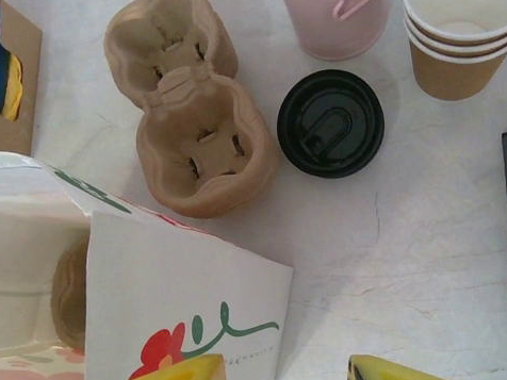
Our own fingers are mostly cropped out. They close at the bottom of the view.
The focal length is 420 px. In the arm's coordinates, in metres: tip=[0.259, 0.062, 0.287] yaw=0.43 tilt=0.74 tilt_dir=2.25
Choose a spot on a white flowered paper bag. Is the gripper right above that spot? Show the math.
White flowered paper bag: at (190, 293)
Where the gripper would land: (359, 340)
Gap right in the picture ≈ -0.065 m
Gap up in the picture ≈ 0.026 m
Picture right, in the arm's axes = (cos(yaw), sin(yaw)) = (cos(0.43), sin(0.43)) = (0.909, 0.417)
Picture up, in the arm's axes = (-sin(yaw), cos(yaw)) = (-0.417, 0.909)
Move = gap right * picture right + gap up * picture up = -0.065 * (0.909, 0.417) + 0.026 * (-0.417, 0.909) = (-0.070, -0.003) m
Target = tip + move = (0.259, 0.062) + (-0.070, -0.003) = (0.189, 0.059) m
Distance to move = sqrt((-0.070)^2 + (-0.003)^2) = 0.070 m
Lined up (within 0.02 m)? 0.070 >= 0.02, so no
